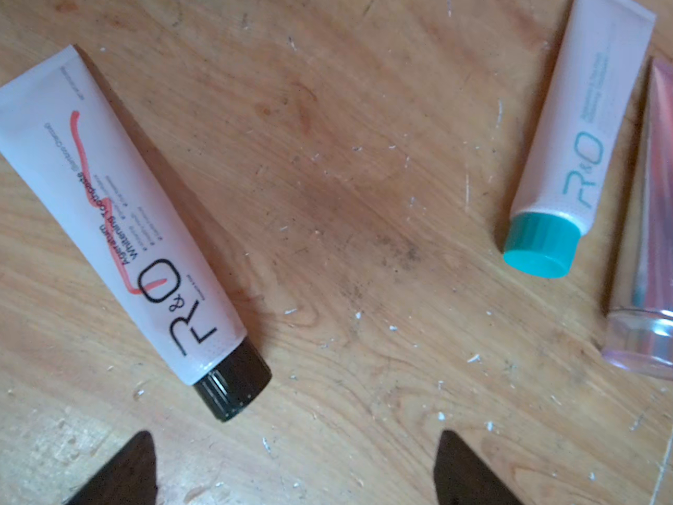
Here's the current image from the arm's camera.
The approach-axis offset between the TCP and the black-capped tube near (124, 218) is 0.066 m.
From the hand's current position, the pink tube near (670, 218) is to the right.
Measured from the fingertips, the teal-capped tube near (573, 127) is 0.189 m away.
The lateral offset of the black-capped tube near (124, 218) from the gripper fingertips is 0.065 m to the left.
To be aimed dead at the pink tube near (670, 218), I should move in my camera view up.
